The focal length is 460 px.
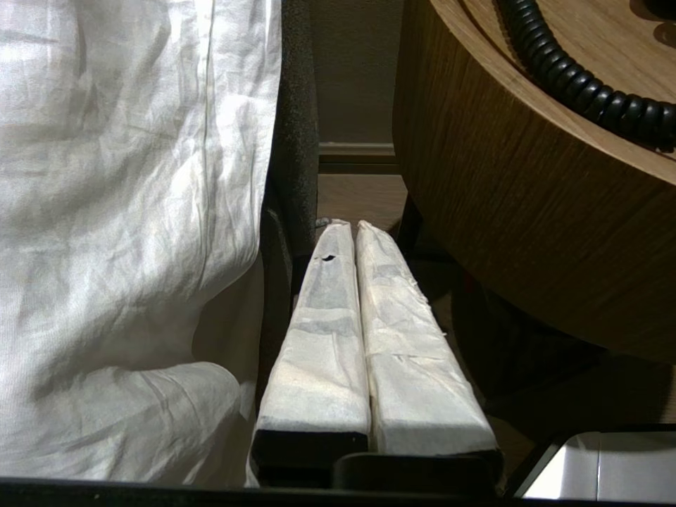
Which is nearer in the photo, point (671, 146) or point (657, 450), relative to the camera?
point (671, 146)

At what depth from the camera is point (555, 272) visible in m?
0.29

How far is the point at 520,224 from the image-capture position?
277 millimetres

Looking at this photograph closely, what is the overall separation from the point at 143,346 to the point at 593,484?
21.13 inches

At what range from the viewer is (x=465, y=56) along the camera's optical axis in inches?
9.19

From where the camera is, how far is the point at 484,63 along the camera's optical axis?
0.23 metres

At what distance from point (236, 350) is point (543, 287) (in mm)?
229

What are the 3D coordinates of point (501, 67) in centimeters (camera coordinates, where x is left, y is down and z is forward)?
(-7.9, -9.0, 22.6)

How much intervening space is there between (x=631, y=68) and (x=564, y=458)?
46.0 cm

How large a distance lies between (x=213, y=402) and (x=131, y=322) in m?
0.08

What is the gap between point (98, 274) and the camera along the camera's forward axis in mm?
166

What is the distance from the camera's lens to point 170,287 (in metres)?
0.19

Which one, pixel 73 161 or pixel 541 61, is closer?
pixel 73 161

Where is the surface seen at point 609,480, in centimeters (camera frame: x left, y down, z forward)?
(-30.1, 25.3, 51.7)

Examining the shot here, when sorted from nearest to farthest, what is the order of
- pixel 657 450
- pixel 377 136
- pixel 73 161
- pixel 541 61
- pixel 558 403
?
pixel 73 161 → pixel 541 61 → pixel 657 450 → pixel 558 403 → pixel 377 136

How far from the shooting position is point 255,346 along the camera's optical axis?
38.4 centimetres

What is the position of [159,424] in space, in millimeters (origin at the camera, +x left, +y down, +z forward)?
(75, 72, 186)

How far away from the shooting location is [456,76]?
0.25 metres

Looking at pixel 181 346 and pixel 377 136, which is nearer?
pixel 181 346

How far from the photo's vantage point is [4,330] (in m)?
0.14

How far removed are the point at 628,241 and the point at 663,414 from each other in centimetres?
68.3

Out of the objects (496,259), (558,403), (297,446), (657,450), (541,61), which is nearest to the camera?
(297,446)

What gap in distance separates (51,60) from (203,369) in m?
0.16
